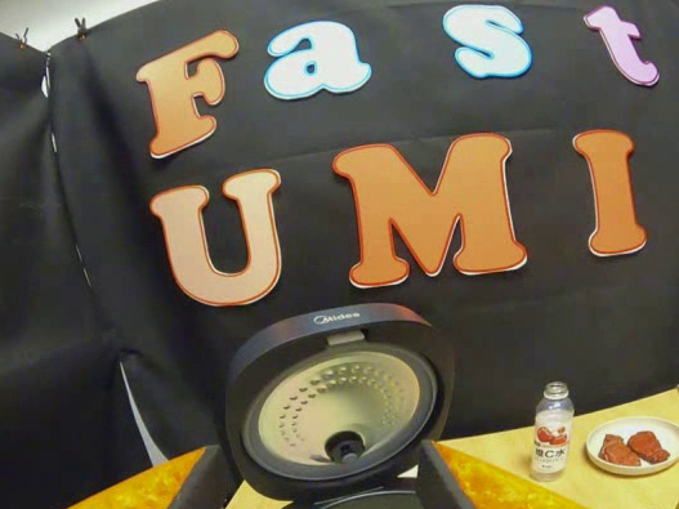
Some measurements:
Input: From this vantage point, how far off is the spot at (98, 3)?
Options: 92 centimeters | 54 centimeters
Output: 92 centimeters
Input: From this vantage point, how far off is the spot at (577, 374)?
Options: 258 centimeters | 141 centimeters | 77 centimeters
Output: 77 centimeters
Input: From this vantage point, how far off is the spot at (344, 349)?
Options: 34 centimeters | 49 centimeters | 24 centimeters
Output: 34 centimeters
Input: From this vantage point, how far off is the spot at (229, 269)?
Options: 179 centimeters | 90 centimeters | 45 centimeters | 22 centimeters
Output: 90 centimeters
